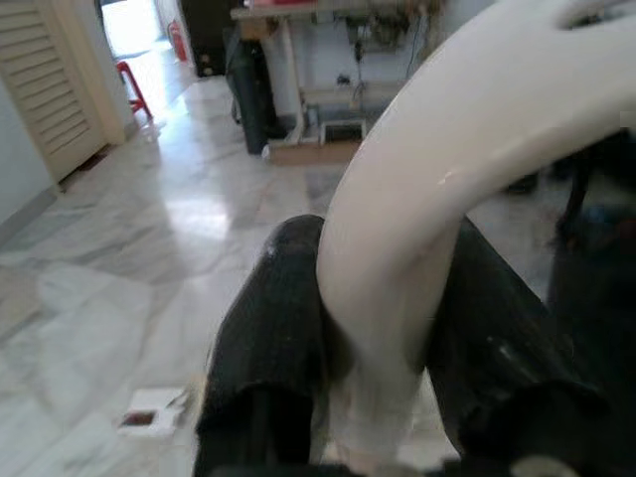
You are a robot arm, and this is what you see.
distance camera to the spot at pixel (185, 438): 90.4 centimetres
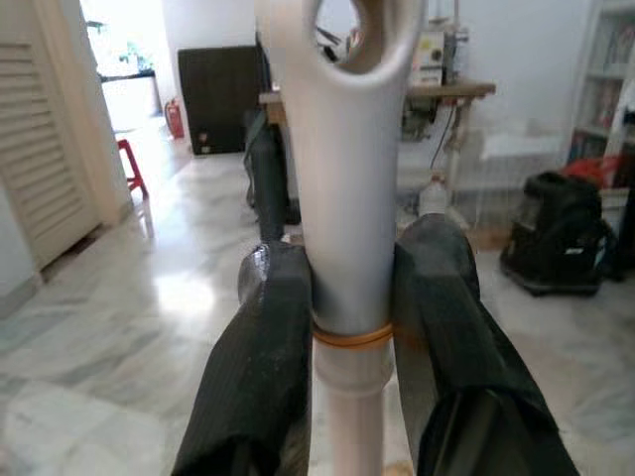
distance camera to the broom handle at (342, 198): 7.9 centimetres
